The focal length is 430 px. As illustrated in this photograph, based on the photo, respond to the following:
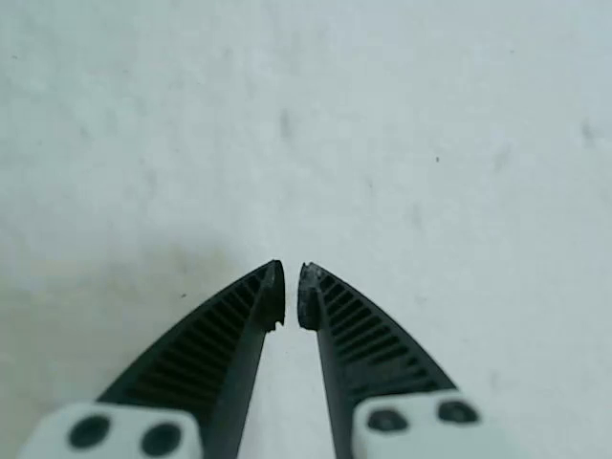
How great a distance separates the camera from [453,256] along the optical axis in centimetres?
17.8

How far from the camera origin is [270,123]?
0.524 ft

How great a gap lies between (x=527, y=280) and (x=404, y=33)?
118 millimetres

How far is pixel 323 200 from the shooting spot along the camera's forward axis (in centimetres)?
16.3

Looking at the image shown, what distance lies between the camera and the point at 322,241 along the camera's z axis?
0.525 ft

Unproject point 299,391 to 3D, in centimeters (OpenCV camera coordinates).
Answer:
(0.0, 5.8, 14.8)

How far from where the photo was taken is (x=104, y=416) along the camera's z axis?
7.4 centimetres

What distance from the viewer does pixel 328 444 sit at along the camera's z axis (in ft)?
0.488

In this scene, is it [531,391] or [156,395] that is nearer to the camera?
[156,395]

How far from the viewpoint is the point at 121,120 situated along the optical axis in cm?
14.3

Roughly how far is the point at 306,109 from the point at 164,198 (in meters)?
0.063

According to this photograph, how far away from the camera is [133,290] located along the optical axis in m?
0.137

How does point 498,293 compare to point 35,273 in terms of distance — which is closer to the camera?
point 35,273

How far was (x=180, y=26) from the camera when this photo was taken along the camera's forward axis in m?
0.154

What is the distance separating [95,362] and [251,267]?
5.5cm

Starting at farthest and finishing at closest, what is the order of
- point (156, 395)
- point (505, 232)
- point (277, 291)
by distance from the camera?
point (505, 232), point (277, 291), point (156, 395)

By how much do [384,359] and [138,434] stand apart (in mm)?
49

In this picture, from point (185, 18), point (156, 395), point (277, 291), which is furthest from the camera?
point (185, 18)

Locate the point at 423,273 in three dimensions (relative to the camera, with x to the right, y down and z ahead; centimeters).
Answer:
(4.9, 2.0, 17.2)

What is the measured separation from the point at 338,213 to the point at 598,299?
0.437ft

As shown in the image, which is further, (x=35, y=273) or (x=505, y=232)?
(x=505, y=232)

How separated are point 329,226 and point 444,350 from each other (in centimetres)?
6.7

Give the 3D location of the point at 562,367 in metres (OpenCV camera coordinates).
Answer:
(0.113, 0.063, 0.188)
